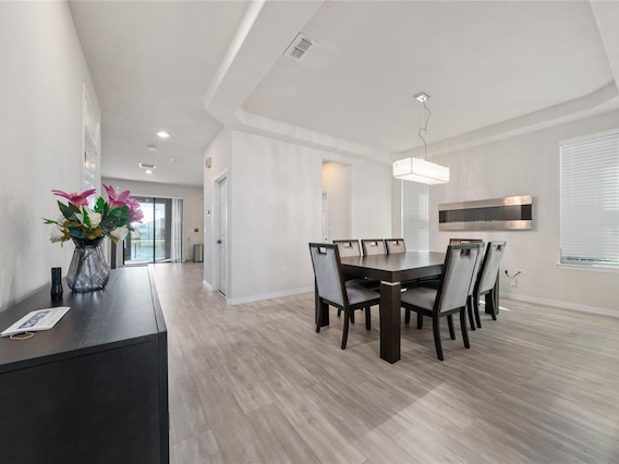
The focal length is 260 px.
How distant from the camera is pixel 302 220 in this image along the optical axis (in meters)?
4.51

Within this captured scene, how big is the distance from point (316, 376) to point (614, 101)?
14.6 feet

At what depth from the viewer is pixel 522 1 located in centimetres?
191

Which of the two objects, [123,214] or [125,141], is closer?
[123,214]

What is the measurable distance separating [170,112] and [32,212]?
2838 millimetres

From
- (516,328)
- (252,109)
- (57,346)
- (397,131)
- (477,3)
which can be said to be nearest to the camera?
(57,346)

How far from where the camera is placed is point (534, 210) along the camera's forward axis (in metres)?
3.93

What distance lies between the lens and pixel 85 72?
7.83ft

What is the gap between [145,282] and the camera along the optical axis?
1.48 m

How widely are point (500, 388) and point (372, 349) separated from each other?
92 cm

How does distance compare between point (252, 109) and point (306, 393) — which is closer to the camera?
point (306, 393)

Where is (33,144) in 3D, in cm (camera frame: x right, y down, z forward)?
(-132, -42, 121)

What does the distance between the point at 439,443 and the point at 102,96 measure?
14.8 feet

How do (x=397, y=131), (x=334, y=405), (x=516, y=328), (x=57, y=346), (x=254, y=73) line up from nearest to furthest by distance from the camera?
(x=57, y=346)
(x=334, y=405)
(x=254, y=73)
(x=516, y=328)
(x=397, y=131)

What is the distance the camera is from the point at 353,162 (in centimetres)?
529

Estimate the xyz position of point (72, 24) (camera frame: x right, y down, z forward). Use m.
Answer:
(-1.81, -1.59, 1.94)

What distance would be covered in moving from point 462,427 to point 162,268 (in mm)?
7811

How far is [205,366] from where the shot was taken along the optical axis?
203cm

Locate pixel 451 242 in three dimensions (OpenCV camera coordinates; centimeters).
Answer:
(210, 15, 391)

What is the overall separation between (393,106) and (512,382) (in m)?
3.17

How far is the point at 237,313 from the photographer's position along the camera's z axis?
10.9 ft

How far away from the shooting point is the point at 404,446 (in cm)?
131

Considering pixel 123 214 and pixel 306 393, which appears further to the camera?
pixel 306 393
